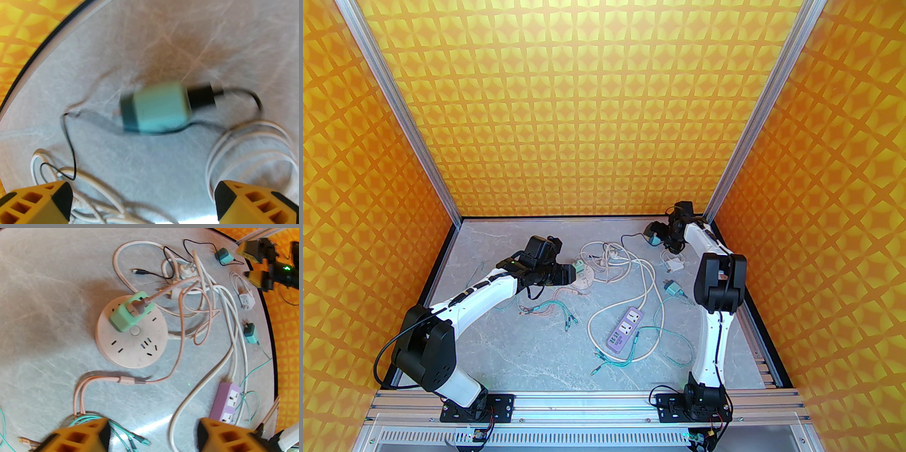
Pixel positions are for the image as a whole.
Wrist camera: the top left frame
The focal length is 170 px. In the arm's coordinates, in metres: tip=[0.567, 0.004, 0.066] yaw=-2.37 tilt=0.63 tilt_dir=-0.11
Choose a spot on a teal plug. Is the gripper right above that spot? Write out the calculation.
Teal plug: pixel (159, 107)
Going straight down, the gripper lands at: (170, 159)
Offset right in the picture ≈ 0.004 m
Offset up in the picture ≈ 0.047 m
Picture right, in the arm's axes = (cos(yaw), sin(yaw)) = (cos(-2.37), sin(-2.37)) = (-0.717, -0.697)
Picture up, in the arm's axes = (-sin(yaw), cos(yaw)) = (0.697, -0.717)
Move = offset right * picture right + offset up * picture up = 0.004 * (-0.717, -0.697) + 0.047 * (0.697, -0.717) = (0.030, -0.036) m
Goal = tip + move = (0.567, 0.004) + (0.030, -0.036) = (0.597, -0.032) m
Length of the move = sqrt(0.030^2 + (-0.036)^2) = 0.047 m
Lined up (within 0.02 m)? 0.047 >= 0.02, so no
